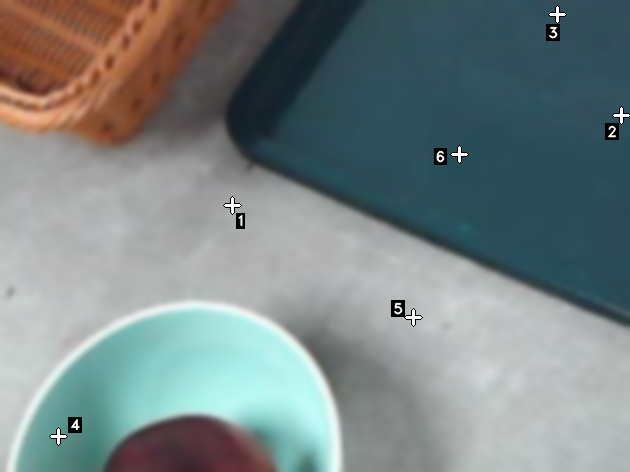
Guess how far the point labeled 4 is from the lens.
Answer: about 37.2 cm
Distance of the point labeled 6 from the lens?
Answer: about 42.8 cm
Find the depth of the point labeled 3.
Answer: about 44.9 cm
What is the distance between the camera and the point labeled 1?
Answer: about 45.0 cm
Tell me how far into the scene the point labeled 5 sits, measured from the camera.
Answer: about 40.0 cm
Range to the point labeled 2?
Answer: about 41.6 cm
